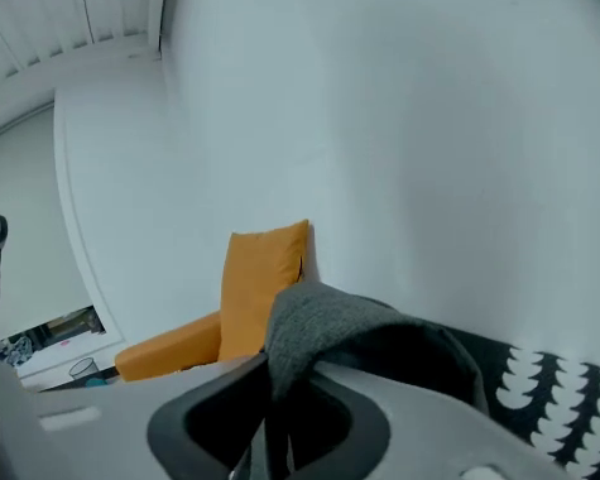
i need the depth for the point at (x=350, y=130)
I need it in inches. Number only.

11.1

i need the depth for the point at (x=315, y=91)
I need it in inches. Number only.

12.0

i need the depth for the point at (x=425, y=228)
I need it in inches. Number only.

9.2

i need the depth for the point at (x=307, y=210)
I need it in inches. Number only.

16.2

